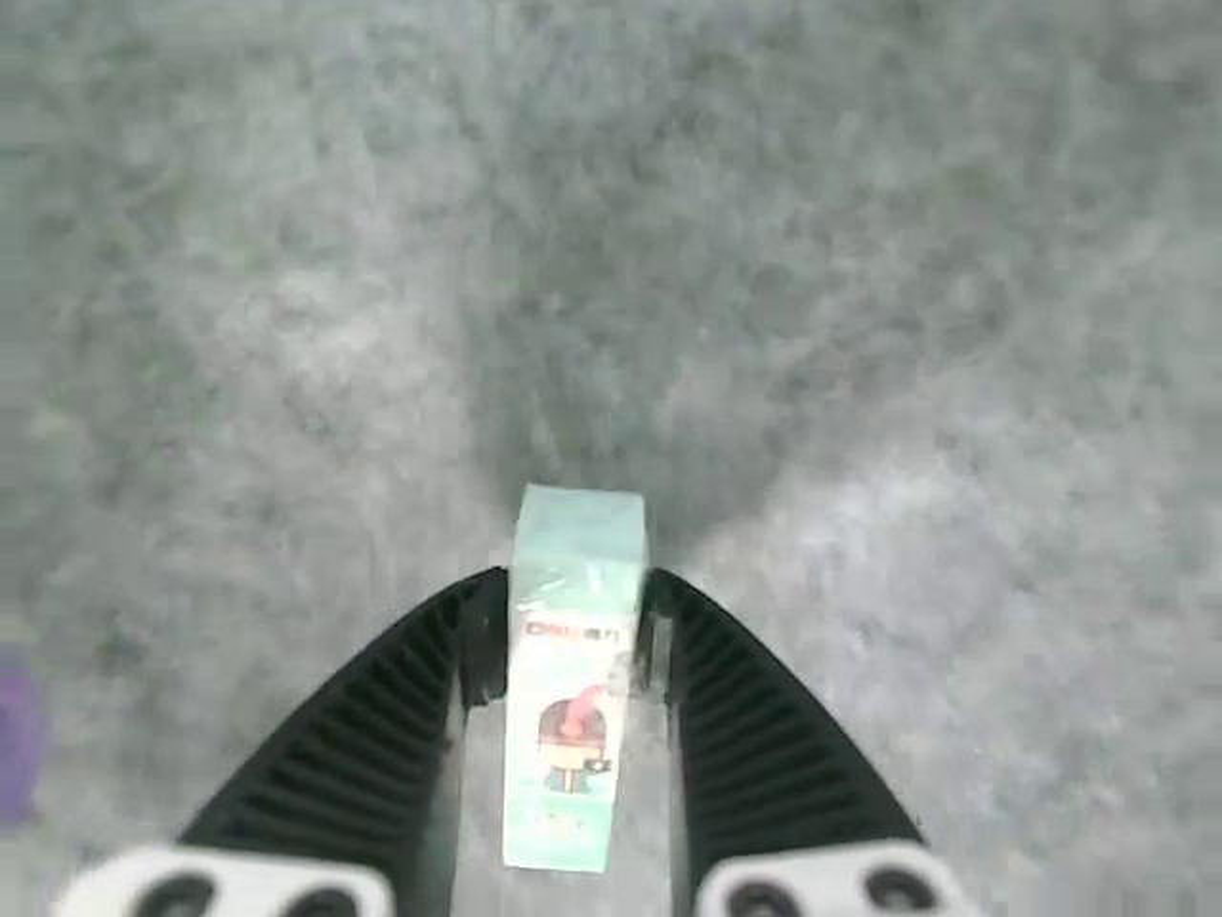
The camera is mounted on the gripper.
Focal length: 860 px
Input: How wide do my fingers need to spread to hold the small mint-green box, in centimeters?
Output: 1.7 centimeters
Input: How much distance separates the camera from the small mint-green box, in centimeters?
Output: 12.5 centimeters
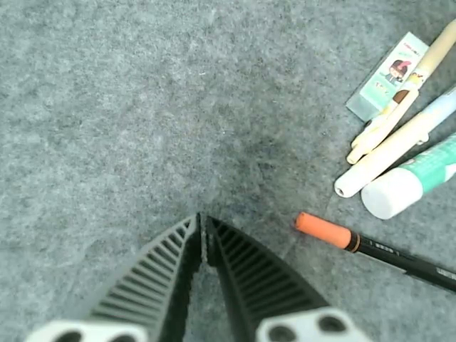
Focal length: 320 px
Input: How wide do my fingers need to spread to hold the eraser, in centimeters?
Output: 1.6 centimeters
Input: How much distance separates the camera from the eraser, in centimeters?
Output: 18.3 centimeters
